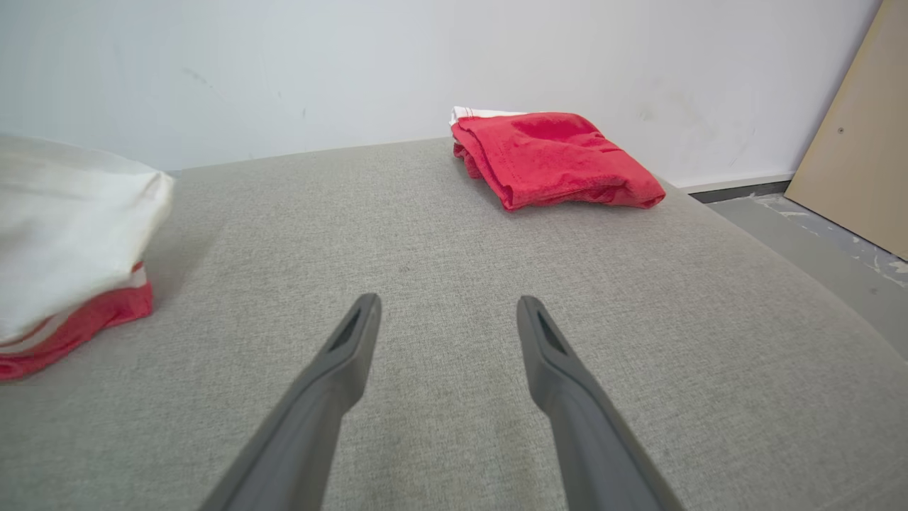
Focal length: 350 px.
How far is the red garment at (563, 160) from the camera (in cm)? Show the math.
True size: about 14.8 cm
Opposite edges: (464, 162), (634, 160)
Size in the image = sqrt((634 - 464)^2 + (162 - 160)^2) = 170 px
Distance from the camera = focal length * true size / size in the image = 350 * 14.8 / 170 = 30.5 cm
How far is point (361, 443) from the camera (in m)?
0.153
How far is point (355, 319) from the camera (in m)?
0.098
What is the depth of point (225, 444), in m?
0.152
